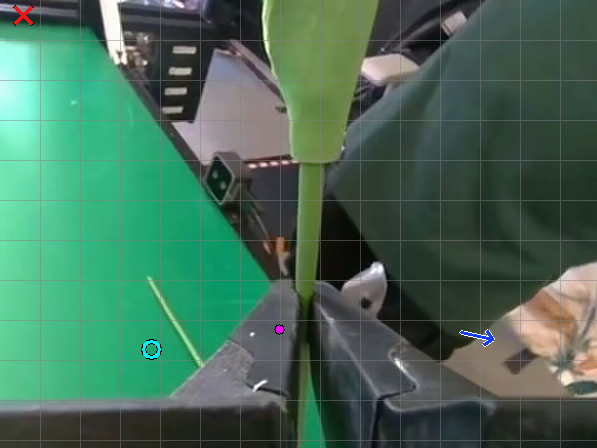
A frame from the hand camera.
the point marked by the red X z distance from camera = 65cm
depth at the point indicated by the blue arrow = 169cm
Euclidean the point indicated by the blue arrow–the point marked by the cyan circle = 158cm
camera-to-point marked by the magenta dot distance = 8cm
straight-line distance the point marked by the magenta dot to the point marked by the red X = 77cm
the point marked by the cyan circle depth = 37cm
